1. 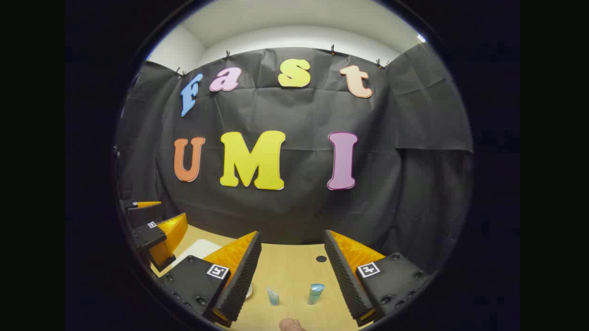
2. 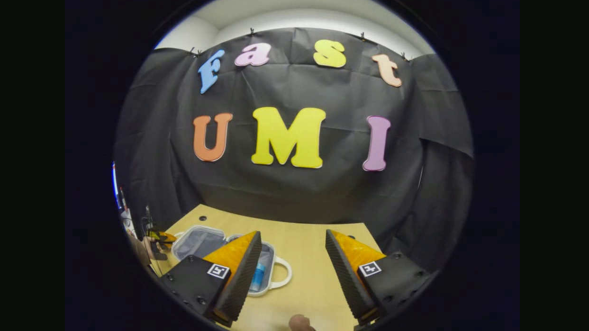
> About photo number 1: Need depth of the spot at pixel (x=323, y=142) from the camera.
I'd estimate 753 mm.
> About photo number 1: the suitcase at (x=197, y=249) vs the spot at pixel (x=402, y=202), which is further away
The spot at pixel (x=402, y=202) sits farther back.
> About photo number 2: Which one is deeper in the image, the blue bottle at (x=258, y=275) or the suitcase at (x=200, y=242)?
The suitcase, by depth.
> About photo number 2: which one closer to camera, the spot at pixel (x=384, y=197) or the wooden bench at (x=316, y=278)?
The wooden bench at (x=316, y=278), by the look of it.
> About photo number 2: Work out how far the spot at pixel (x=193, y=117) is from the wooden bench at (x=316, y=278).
Around 1165 mm.
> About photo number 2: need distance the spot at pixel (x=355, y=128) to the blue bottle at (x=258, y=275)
Looks like 837 mm.
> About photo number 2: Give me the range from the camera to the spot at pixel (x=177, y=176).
Roughly 900 mm.
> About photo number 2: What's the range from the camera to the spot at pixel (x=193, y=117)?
It's 801 mm away.
